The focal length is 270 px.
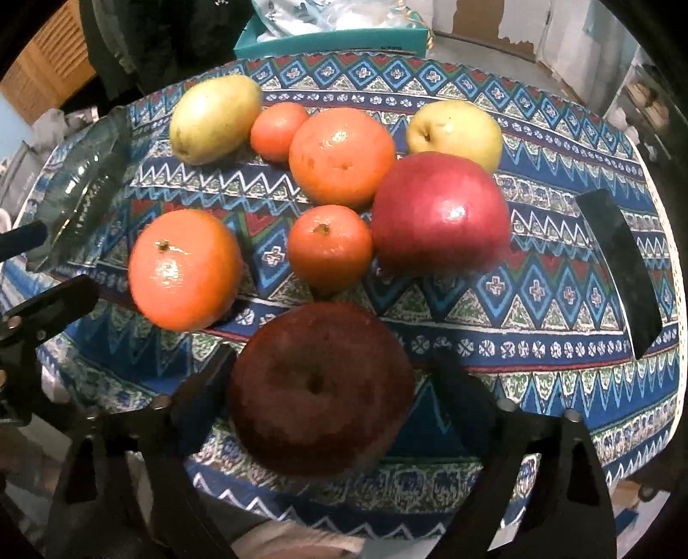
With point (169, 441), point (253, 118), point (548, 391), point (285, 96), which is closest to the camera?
point (169, 441)

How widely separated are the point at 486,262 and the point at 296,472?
0.112 m

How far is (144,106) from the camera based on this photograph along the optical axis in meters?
0.256

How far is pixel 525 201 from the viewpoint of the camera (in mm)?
163

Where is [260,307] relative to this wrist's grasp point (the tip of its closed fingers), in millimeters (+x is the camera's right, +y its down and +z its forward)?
(-43, -19, 22)

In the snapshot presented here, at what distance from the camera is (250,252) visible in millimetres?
164

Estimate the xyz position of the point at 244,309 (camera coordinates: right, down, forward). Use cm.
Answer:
(-5.2, 1.9, 15.0)

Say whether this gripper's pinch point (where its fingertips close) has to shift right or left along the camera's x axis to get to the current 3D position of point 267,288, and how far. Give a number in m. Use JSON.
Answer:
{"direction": "left", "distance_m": 0.040}

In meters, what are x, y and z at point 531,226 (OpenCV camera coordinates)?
(0.150, -0.038, 0.156)

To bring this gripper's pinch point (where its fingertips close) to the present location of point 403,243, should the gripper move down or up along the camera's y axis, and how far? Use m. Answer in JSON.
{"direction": "up", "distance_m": 0.051}

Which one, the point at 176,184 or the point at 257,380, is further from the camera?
the point at 176,184

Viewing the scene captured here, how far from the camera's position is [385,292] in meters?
0.151

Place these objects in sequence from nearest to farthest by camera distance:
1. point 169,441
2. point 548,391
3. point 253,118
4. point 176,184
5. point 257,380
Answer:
1. point 169,441
2. point 257,380
3. point 548,391
4. point 253,118
5. point 176,184

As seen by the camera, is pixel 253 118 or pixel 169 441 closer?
pixel 169 441

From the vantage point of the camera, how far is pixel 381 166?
0.440 feet

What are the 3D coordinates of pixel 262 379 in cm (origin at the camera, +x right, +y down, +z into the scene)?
(-2.4, 3.4, 8.2)

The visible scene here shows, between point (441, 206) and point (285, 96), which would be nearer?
point (441, 206)

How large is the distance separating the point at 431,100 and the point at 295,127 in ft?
0.454

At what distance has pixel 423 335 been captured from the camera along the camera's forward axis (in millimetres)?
139

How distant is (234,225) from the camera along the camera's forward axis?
16.9 cm

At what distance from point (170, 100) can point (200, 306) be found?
1.063 ft

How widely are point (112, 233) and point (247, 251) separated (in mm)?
125

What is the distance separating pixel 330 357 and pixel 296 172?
106 mm

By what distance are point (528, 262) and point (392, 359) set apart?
0.136m

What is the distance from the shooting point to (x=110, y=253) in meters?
0.152

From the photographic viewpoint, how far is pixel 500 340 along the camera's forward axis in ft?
0.432

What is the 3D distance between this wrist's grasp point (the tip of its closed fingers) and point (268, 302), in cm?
5.0
